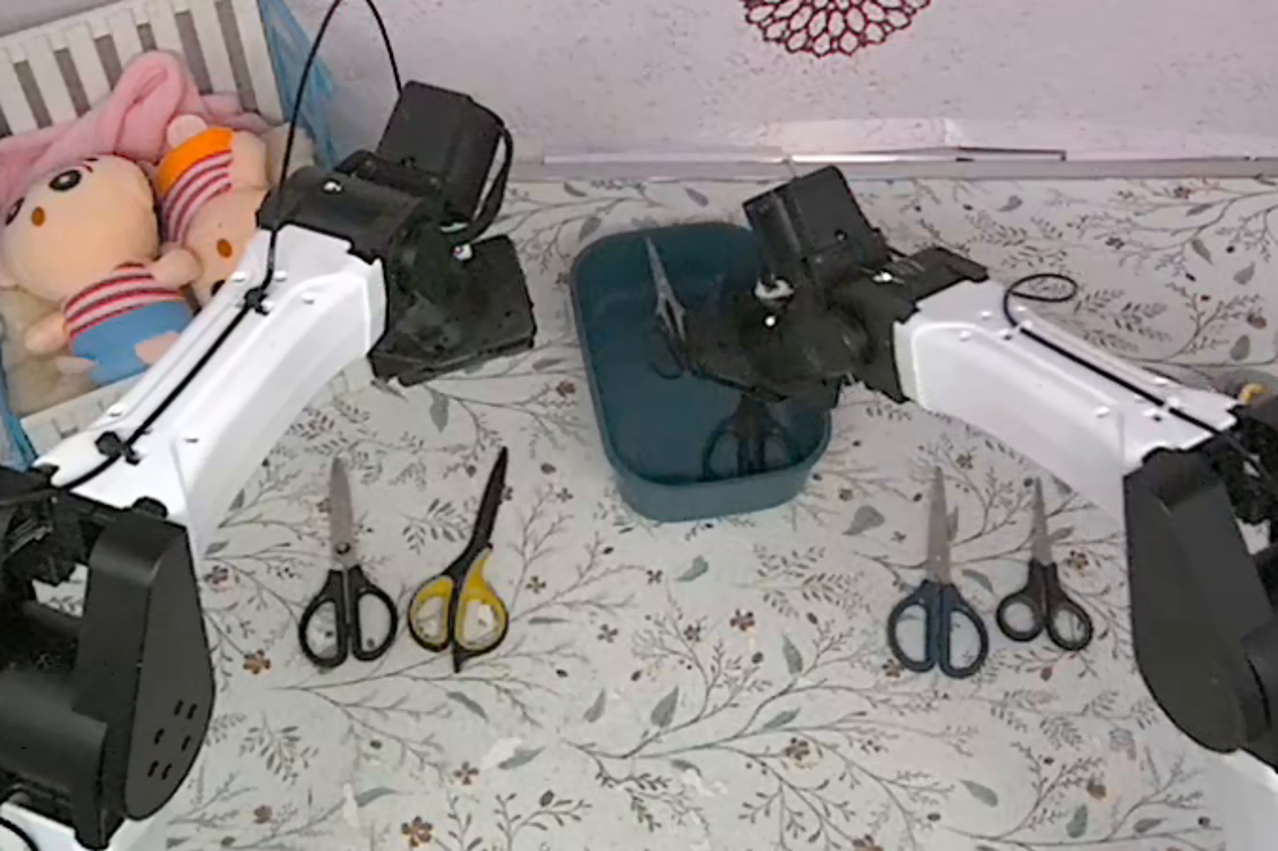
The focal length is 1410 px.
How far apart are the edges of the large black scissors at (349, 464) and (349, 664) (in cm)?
15.4
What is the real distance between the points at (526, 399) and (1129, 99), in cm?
61.6
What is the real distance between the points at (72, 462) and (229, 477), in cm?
6.2
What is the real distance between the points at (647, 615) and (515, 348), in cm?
24.3
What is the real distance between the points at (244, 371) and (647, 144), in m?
0.740
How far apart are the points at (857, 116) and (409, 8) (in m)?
0.414
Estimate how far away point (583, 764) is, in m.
0.906
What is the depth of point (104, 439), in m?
0.539
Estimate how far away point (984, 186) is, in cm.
124.0
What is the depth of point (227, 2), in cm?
109.6
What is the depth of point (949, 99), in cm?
126.6
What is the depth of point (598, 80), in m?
1.231
